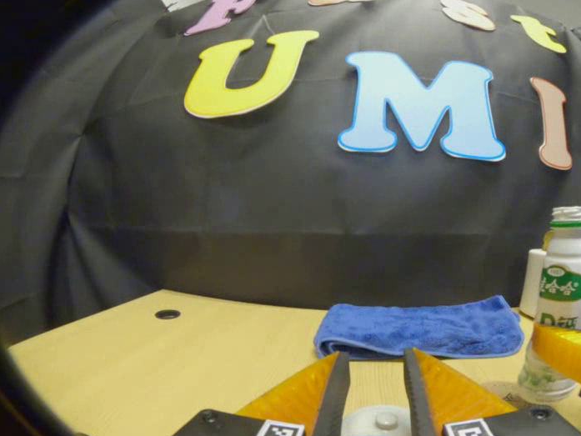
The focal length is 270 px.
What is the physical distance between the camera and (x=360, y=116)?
55.8 cm

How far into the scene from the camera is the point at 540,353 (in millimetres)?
110

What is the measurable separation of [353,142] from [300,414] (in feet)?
1.89

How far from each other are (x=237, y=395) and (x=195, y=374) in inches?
3.10

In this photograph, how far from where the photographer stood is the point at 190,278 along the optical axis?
0.67 meters

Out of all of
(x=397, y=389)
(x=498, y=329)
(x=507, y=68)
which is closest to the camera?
(x=397, y=389)

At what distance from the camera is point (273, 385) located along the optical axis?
279 millimetres

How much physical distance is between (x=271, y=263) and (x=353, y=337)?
0.978 feet

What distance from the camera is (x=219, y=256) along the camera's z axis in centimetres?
63.2

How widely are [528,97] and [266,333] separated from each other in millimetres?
947

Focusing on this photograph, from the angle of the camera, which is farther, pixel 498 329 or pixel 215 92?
pixel 215 92

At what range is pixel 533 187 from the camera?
1.444ft

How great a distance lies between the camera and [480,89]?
480mm

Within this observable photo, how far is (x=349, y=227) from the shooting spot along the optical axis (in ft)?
1.82

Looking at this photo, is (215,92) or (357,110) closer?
(357,110)

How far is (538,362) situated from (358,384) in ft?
0.74

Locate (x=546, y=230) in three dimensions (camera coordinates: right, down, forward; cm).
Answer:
(62.5, 2.4, 42.6)

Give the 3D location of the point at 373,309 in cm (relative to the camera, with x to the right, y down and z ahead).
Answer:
(15.9, 20.9, 47.8)

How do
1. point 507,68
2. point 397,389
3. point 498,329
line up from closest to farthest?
point 397,389 < point 498,329 < point 507,68

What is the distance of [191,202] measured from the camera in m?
0.64

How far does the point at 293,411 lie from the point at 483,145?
664 mm

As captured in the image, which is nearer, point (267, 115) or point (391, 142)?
point (391, 142)

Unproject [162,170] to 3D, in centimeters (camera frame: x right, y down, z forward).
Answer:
(-35.0, -14.3, 64.0)
